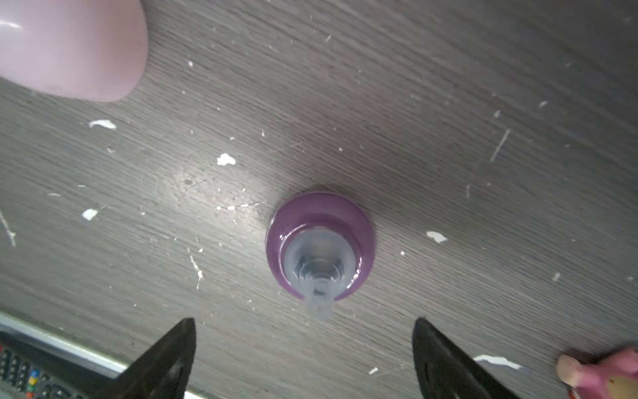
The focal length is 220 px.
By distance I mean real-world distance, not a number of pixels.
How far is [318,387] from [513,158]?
20.4 cm

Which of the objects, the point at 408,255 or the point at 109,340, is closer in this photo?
the point at 408,255

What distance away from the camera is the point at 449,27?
106 millimetres

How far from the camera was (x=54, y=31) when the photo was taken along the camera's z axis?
0.286 ft

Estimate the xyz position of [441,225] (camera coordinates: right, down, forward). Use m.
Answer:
(0.081, 0.014, 0.135)

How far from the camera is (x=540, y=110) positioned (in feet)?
0.371

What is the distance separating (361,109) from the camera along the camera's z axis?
0.392 feet

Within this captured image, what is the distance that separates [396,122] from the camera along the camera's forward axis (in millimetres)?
120

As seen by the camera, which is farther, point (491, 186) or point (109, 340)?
point (109, 340)

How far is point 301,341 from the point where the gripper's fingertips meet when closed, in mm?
91

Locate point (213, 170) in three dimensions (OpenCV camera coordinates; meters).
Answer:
(-0.057, -0.017, 0.136)

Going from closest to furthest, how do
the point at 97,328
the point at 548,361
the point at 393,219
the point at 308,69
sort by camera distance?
the point at 308,69, the point at 393,219, the point at 548,361, the point at 97,328

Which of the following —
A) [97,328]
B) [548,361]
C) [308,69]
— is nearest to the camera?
[308,69]

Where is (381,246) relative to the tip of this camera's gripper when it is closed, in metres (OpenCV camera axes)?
(0.047, -0.024, 0.047)

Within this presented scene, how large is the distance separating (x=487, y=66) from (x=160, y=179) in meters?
0.190

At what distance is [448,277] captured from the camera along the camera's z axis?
0.476ft

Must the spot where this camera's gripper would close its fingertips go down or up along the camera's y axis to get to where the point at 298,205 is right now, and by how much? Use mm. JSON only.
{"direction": "up", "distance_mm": 48}

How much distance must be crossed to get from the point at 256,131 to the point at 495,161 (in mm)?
133

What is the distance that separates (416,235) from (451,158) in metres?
0.046

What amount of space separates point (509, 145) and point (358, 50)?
0.093 m

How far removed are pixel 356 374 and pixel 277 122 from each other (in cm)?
18.6

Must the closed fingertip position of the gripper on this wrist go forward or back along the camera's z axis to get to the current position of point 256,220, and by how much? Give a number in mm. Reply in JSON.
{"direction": "forward", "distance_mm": 49}

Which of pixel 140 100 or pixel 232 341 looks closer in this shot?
pixel 140 100

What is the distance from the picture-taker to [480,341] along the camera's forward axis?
158 millimetres

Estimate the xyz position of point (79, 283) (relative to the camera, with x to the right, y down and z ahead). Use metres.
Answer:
(-0.175, 0.059, 0.172)

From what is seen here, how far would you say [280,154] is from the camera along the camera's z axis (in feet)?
0.428

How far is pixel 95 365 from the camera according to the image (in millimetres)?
193
